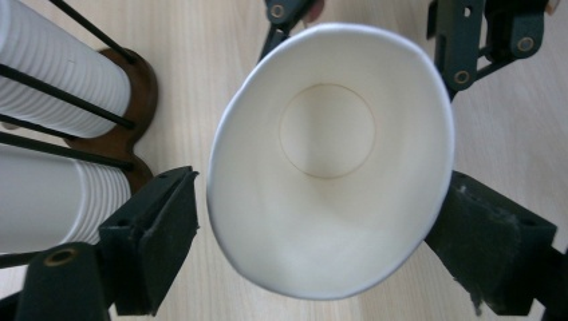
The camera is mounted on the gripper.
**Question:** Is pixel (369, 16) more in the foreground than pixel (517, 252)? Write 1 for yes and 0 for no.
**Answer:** 0

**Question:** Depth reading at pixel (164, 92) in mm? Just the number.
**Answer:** 267

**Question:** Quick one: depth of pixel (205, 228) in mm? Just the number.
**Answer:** 233

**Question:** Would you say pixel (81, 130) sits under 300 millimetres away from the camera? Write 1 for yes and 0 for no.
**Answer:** 1

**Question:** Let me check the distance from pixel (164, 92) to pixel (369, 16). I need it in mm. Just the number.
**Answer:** 191

